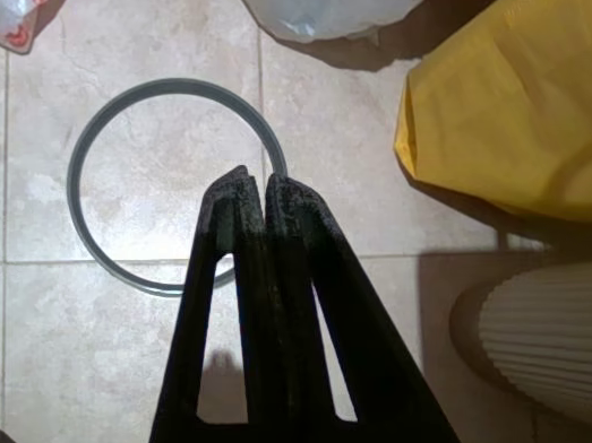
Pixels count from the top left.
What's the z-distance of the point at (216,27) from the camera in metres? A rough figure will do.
0.88

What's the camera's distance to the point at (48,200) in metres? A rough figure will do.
0.82

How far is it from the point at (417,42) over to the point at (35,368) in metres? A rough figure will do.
0.60

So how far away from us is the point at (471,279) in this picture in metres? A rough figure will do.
0.89

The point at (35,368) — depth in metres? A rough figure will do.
0.79

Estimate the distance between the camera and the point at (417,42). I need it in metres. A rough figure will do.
0.92

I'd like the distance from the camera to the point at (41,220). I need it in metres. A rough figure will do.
0.82

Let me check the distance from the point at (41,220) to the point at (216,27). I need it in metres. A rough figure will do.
0.31

